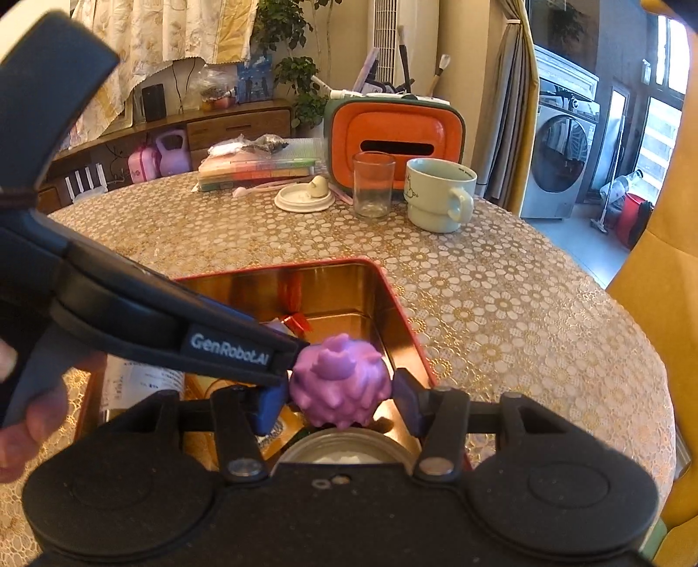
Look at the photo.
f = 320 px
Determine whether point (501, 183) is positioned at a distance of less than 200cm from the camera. yes
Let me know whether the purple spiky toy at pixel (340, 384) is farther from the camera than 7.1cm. yes
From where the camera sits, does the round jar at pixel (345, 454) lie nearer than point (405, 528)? no
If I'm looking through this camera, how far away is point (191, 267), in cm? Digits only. 32.4
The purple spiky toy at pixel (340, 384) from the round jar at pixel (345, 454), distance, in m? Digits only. 0.050
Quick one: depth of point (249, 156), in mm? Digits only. 457
